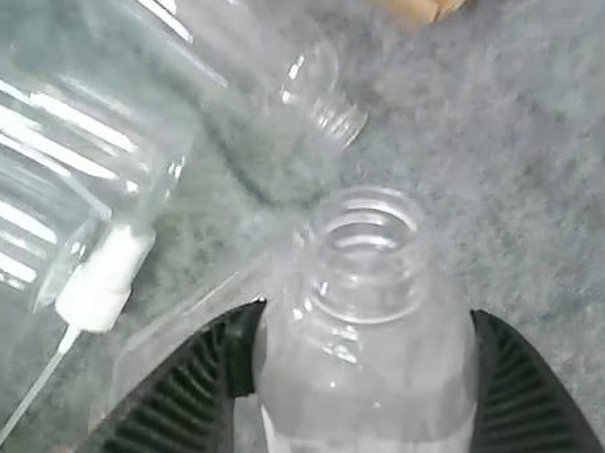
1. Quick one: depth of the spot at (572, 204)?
Its depth is about 23.6 cm.
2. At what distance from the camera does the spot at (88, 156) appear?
It's about 23.5 cm away.
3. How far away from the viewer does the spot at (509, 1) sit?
Close to 21.5 cm.
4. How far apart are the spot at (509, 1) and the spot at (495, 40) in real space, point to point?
1.4 cm or so.
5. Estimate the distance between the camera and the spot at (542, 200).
About 23.6 cm.
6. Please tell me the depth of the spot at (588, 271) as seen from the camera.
Looks like 24.4 cm.
